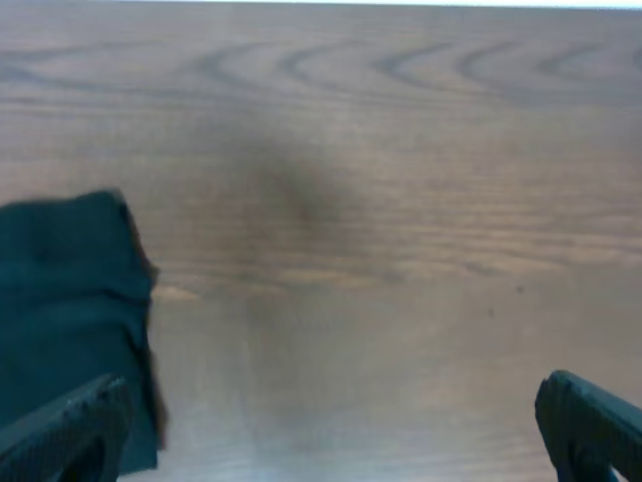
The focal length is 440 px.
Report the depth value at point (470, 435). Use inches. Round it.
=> 14
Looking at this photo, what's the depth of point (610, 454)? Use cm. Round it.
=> 7
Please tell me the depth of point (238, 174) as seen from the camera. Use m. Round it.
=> 0.42
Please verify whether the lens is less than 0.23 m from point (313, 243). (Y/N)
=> N
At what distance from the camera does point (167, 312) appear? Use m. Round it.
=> 0.37
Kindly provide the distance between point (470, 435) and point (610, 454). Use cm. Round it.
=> 31
